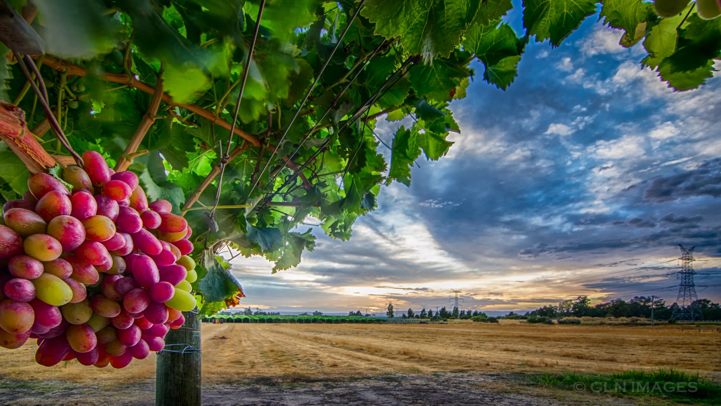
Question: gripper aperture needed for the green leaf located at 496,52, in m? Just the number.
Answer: 0.100

